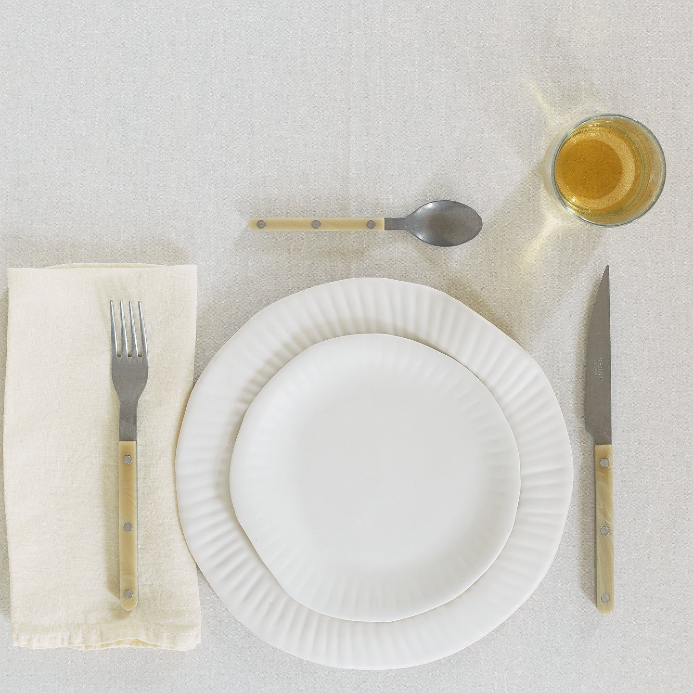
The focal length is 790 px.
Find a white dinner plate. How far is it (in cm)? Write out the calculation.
Location: (248, 381)
Edge pixels: (176, 464), (570, 478)
Size in pixels = √((570 − 176)² + (478 − 464)²) = 394 px
True size ≈ 25.8 cm
Depth = focal length × true size ÷ size in pixels = 790 × 25.8 ÷ 394 = 51.7 cm
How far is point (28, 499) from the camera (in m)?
0.532
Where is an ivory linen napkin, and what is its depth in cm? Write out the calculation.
Location: (86, 459)
Edge pixels: (92, 267), (97, 647)
Size in pixels = √((97 − 92)² + (647 − 267)²) = 380 px
True size ≈ 25.6 cm
Depth = focal length × true size ÷ size in pixels = 790 × 25.6 ÷ 380 = 53.2 cm
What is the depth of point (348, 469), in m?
0.530
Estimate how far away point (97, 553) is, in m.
0.532
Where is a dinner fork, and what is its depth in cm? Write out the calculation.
Location: (127, 438)
Edge pixels: (127, 610), (130, 303)
Size in pixels = √((130 − 127)² + (610 − 303)²) = 307 px
True size ≈ 20.5 cm
Depth = focal length × true size ÷ size in pixels = 790 × 20.5 ÷ 307 = 52.8 cm
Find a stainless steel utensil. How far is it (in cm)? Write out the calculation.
Location: (601, 439)
Edge pixels: (604, 611), (607, 264)
Size in pixels = √((607 − 604)² + (611 − 264)²) = 347 px
True size ≈ 23.8 cm
Depth = focal length × true size ÷ size in pixels = 790 × 23.8 ÷ 347 = 54.2 cm
